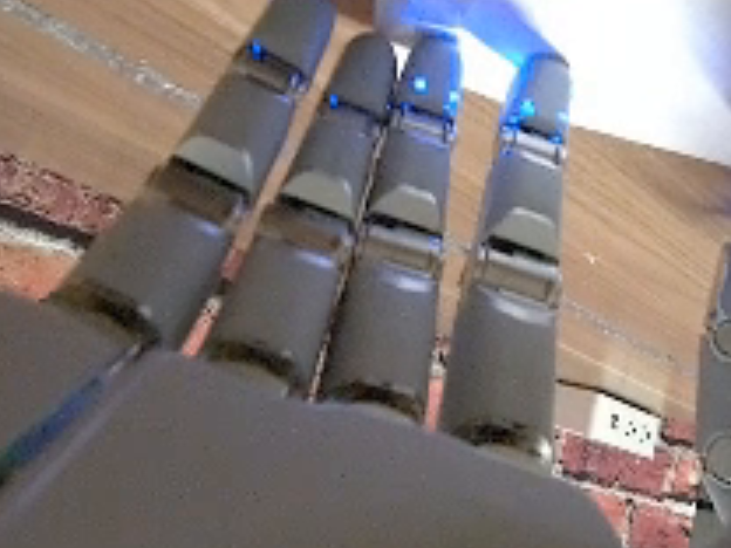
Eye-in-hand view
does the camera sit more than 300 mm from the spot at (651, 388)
yes
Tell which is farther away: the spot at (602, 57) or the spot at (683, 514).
My answer is the spot at (683, 514).
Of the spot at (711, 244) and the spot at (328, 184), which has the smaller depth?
The spot at (328, 184).
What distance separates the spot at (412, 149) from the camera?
Roughly 130 mm from the viewpoint.
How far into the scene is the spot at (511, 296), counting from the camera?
Roughly 110 mm.
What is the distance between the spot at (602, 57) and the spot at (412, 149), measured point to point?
About 48 mm.
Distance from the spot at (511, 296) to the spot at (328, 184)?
I get 32 mm.
